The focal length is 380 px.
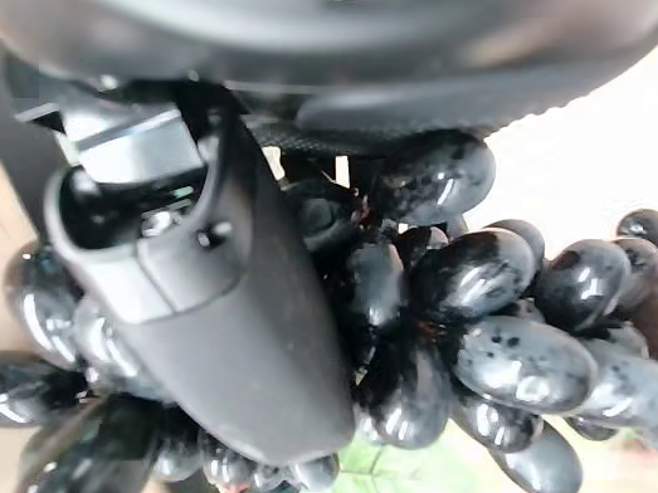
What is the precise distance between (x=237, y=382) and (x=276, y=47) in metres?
0.050

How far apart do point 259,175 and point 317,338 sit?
0.032 meters

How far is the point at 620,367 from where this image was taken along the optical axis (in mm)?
80

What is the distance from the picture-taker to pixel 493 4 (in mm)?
45

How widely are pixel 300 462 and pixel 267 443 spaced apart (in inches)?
0.48

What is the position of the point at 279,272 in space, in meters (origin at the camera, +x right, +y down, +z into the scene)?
(-0.008, 0.004, 0.063)

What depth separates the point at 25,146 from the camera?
106mm

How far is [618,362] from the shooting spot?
0.266 ft

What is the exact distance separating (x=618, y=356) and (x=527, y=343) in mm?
28

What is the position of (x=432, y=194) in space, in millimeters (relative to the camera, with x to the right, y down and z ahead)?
(20, -10, 76)

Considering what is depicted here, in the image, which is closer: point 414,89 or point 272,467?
point 414,89

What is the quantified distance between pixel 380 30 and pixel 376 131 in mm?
27

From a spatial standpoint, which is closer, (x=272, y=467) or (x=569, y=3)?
(x=569, y=3)

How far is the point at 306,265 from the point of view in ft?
0.234

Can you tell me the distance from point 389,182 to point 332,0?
0.042 m

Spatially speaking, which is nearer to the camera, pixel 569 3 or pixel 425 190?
pixel 569 3

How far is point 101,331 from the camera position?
67 mm

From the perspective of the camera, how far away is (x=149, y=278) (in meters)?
0.051

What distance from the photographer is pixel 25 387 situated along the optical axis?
0.255ft

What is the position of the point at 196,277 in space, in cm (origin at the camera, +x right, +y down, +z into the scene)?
(-1.9, 0.4, 5.2)

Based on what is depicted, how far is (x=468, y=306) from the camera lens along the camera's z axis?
0.248ft
